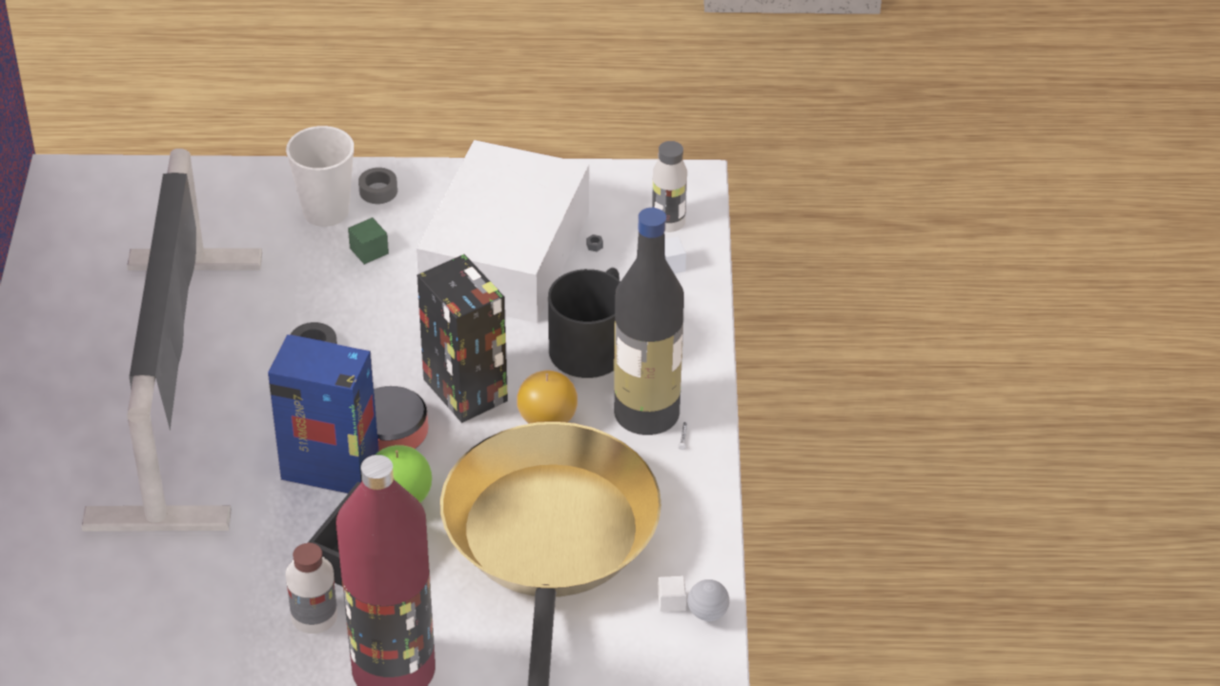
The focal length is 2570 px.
The mug near 582,322 lies at roughly 10 ft from the camera.
For pixel 941,3 versus the bottle near 311,590, closer to the camera is the bottle near 311,590.
The distance from the block near 672,594 to pixel 941,3 is 8 ft.
Measured from the camera, the box near 511,222 is 10 ft away.
Seen from the camera, the block near 672,594 lies at a depth of 9 ft.
Pixel 516,193 appears at a camera distance of 10 ft.
In camera coordinates, pixel 644,252 has a depth of 9 ft.
The actual distance between pixel 483,538 and the mug near 582,322 is close to 1 ft.
